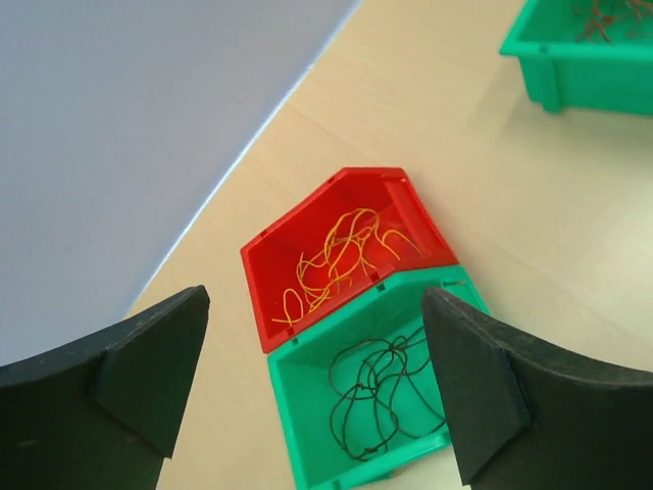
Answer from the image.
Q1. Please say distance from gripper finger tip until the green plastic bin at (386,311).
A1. 20.0 centimeters

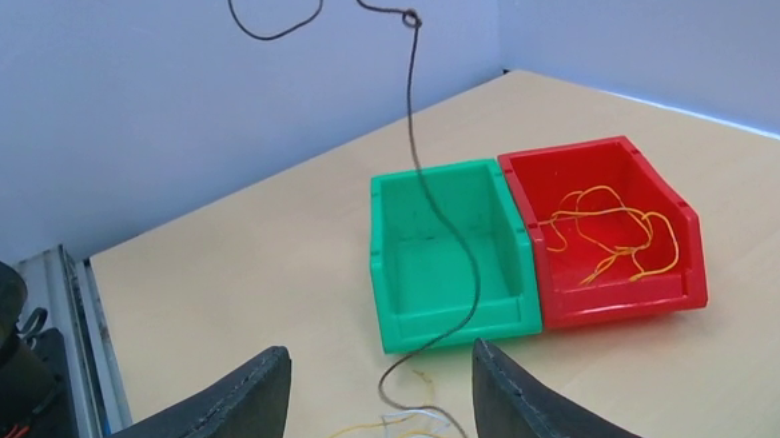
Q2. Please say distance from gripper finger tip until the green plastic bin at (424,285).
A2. 34.1 centimeters

